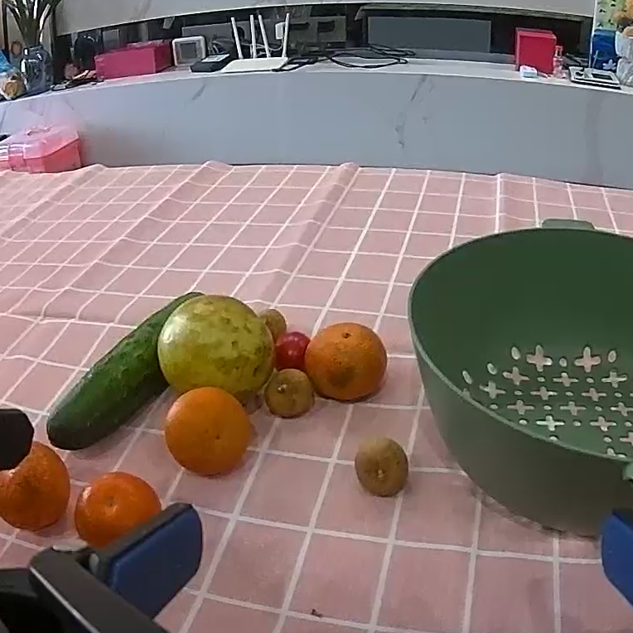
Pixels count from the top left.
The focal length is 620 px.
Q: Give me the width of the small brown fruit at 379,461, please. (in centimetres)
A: 2.6
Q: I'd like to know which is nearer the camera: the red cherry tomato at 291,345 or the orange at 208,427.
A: orange
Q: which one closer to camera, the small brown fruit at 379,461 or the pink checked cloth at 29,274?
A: small brown fruit
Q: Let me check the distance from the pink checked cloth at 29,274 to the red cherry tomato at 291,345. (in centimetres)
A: 30.9
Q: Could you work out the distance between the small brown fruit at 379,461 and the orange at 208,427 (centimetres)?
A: 8.5
